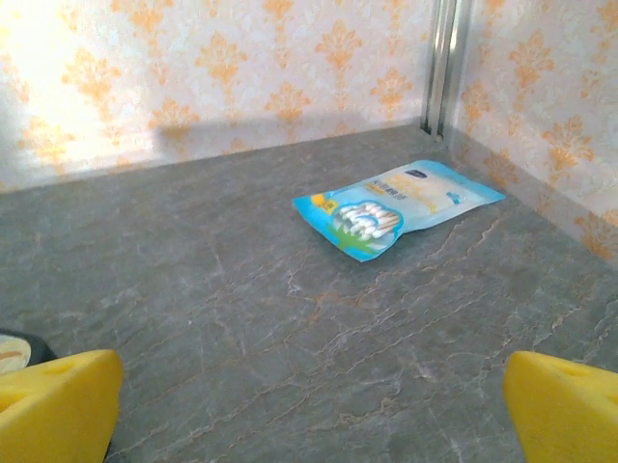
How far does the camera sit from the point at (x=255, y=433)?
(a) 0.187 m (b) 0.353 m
a

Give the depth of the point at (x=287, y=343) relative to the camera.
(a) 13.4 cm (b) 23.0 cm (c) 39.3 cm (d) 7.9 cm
b

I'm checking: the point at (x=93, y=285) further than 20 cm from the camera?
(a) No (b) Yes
b

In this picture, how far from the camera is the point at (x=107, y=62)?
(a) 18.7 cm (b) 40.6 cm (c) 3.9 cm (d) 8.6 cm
b

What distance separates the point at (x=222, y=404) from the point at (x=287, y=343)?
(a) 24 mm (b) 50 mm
b

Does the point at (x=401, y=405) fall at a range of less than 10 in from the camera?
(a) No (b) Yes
b

